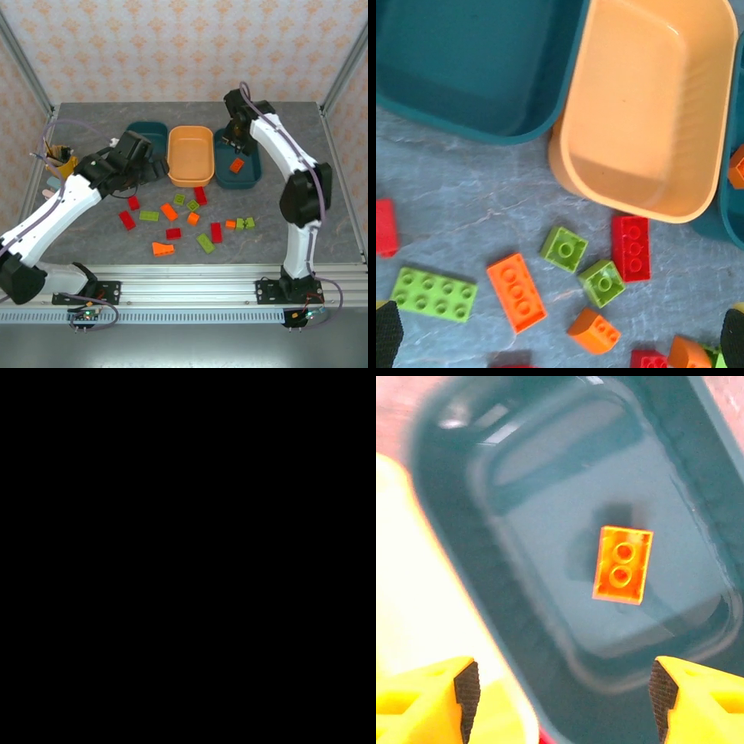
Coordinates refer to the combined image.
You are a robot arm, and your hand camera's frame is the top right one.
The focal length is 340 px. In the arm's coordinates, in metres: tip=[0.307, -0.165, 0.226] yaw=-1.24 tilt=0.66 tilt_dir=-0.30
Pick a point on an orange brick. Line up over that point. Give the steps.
Orange brick: at (516, 292)
Spot straight below the gripper: (460, 249)
Offset right in the picture ≈ 0.047 m
Offset up in the picture ≈ -0.038 m
Picture right, in the arm's axes = (cos(yaw), sin(yaw)) = (cos(-1.24), sin(-1.24)) = (0.325, -0.946)
Picture up, in the arm's axes = (-sin(yaw), cos(yaw)) = (0.946, 0.325)
Move = offset right × picture right + offset up × picture up = 0.047 × (0.325, -0.946) + (-0.038) × (0.946, 0.325) = (-0.021, -0.057) m
Target = tip + move = (0.307, -0.165) + (-0.021, -0.057) = (0.286, -0.222) m
Length of the move = √((-0.021)² + (-0.057)²) = 0.061 m
Lined up to begin with (within 0.02 m)? 0.061 ≥ 0.02, so no
